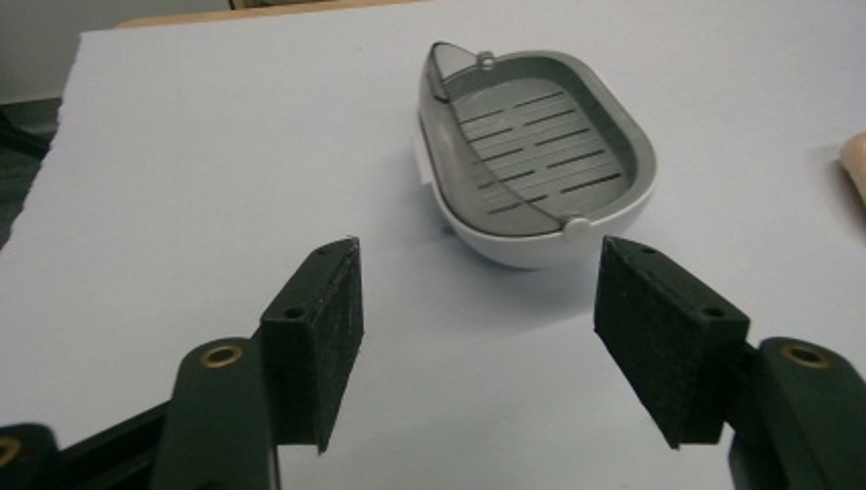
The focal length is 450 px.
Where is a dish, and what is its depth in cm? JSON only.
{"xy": [536, 162], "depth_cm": 19.7}
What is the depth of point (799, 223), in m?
0.225
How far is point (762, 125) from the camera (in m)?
0.284
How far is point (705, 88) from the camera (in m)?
0.313
